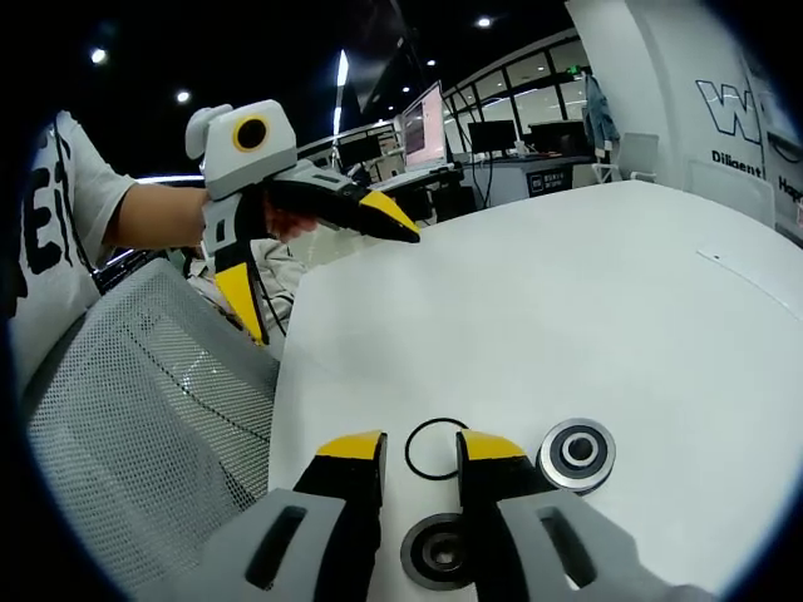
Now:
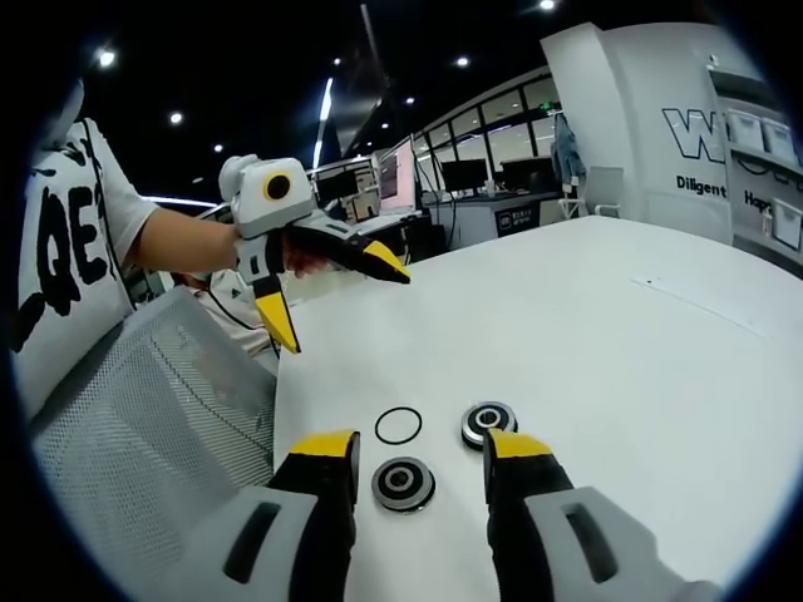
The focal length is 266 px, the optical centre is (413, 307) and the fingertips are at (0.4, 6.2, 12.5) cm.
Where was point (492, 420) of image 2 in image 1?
[588, 452]
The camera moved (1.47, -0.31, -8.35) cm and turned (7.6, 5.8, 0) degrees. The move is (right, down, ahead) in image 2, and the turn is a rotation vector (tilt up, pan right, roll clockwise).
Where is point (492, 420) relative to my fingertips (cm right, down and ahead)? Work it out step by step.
Match in image 1: (588, 452)
Lens distortion: too large to triangulate
Depth: about 17.9 cm
Right of the camera: about 5.9 cm
Down from the camera: about 8.4 cm
Offset = (right, down, depth) - fingertips = (5.9, 8.4, 17.9) - (0.4, 6.2, 12.5) = (5.5, 2.2, 5.4) cm
Between the fingers? no
